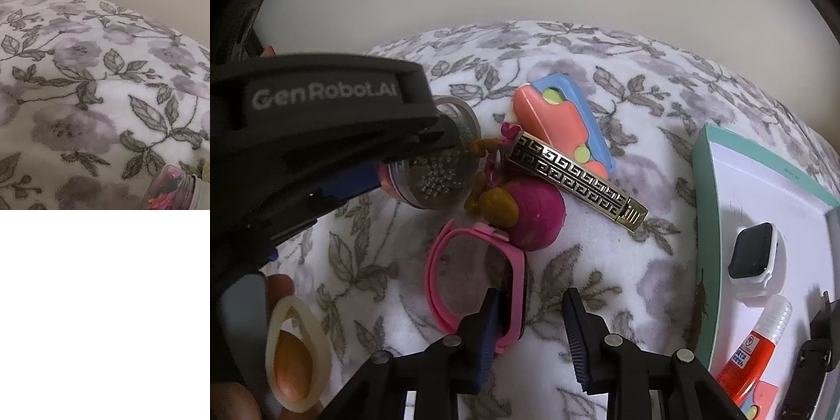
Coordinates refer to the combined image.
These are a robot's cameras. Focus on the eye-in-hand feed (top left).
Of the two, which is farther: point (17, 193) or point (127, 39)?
point (127, 39)

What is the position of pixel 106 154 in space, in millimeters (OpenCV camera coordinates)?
(1, 41, 177)

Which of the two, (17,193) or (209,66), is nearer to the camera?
(17,193)

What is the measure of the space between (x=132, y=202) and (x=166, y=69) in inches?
7.32

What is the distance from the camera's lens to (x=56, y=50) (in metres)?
0.268

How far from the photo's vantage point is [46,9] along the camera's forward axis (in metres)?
0.356

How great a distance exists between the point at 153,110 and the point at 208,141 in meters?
0.068

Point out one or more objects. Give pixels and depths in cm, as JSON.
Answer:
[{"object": "floral blanket", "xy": [22, 98], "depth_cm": 20.7}]

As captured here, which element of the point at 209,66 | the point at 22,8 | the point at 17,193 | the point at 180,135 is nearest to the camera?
the point at 17,193

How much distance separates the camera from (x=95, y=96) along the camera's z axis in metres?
0.221

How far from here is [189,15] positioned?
1.160 ft

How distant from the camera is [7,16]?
32.9 cm

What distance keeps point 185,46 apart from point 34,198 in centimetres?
31.0

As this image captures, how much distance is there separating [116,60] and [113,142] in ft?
0.407

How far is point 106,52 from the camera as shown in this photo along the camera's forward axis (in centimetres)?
27.9

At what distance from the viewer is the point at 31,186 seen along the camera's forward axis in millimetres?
150

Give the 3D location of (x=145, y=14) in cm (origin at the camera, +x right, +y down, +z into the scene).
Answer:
(6.9, -18.8, 39.9)

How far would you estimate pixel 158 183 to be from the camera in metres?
0.111
